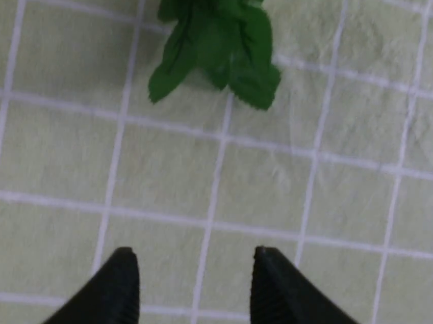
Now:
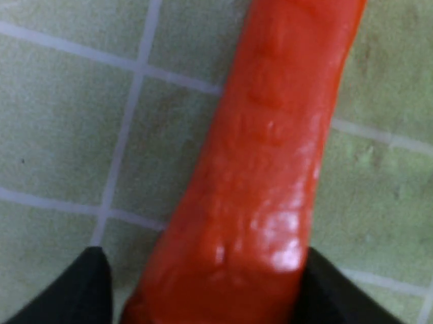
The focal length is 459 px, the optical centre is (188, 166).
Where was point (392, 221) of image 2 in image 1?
out of view
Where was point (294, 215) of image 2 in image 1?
out of view
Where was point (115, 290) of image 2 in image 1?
on the gripper
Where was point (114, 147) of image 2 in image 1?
out of view
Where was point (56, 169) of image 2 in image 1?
out of view
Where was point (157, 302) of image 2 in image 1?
out of view
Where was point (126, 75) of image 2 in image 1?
out of view
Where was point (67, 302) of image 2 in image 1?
on the gripper
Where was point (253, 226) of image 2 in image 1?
out of view
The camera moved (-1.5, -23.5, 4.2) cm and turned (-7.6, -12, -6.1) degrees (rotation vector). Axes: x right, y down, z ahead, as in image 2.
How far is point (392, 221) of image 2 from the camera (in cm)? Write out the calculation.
Match in image 1: out of view, so can't triangulate
Depth ≈ 12.8 cm
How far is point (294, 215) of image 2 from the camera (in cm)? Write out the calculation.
Match in image 1: out of view, so can't triangulate
Depth ≈ 9.9 cm
